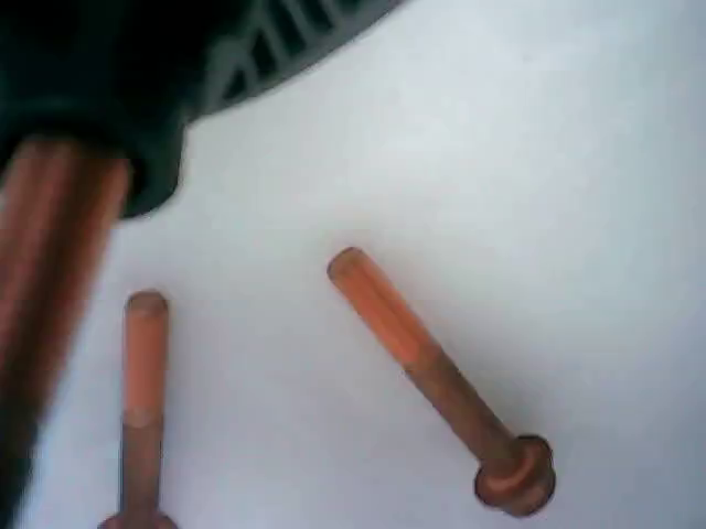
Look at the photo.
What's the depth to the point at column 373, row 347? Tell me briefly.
Approximately 13.2 cm.
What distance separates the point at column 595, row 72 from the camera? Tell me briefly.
It's about 10.7 cm away.
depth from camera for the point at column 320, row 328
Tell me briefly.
Depth: 12.9 cm.
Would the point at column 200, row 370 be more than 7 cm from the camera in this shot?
yes
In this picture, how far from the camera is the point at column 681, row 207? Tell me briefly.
12.6 cm or so.
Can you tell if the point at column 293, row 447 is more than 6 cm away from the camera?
yes
